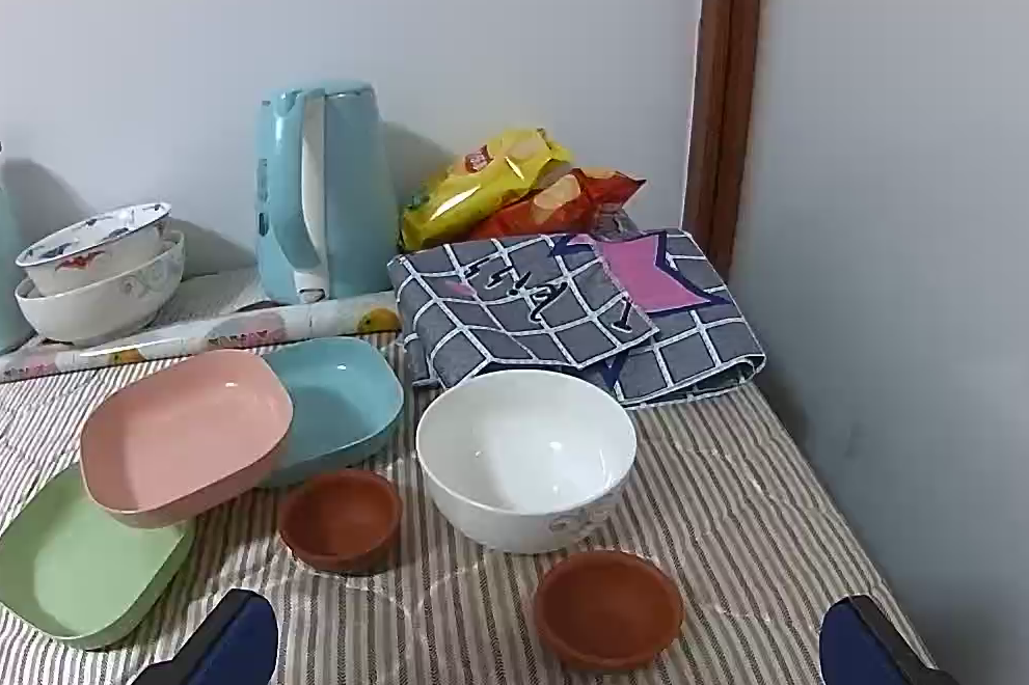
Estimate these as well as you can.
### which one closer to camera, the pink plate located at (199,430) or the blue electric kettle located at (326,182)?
the pink plate

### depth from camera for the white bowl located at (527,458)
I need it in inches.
15.5in

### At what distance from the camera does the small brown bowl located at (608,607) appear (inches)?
12.3in

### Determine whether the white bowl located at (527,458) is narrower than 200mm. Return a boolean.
true

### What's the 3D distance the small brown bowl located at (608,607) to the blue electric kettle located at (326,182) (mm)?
418mm

